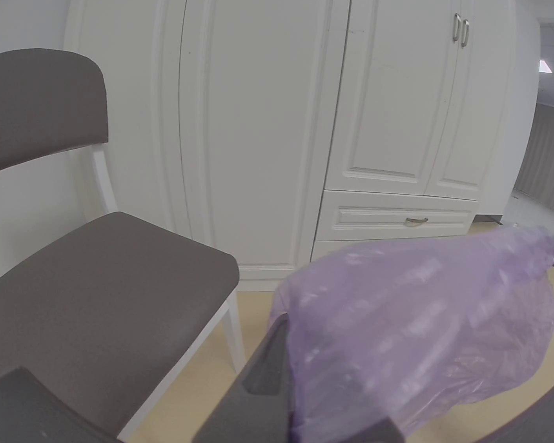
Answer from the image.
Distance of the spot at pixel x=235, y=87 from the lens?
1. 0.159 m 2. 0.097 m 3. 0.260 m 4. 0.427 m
4.

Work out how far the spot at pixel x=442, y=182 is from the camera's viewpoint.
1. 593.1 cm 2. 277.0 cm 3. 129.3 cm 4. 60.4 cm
4.

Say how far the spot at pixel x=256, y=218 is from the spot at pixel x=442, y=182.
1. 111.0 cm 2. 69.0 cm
2.

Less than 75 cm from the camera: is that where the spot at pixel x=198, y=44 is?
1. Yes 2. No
1.

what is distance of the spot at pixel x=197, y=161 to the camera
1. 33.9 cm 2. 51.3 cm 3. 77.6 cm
2.

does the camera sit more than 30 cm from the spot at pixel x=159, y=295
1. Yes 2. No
2.

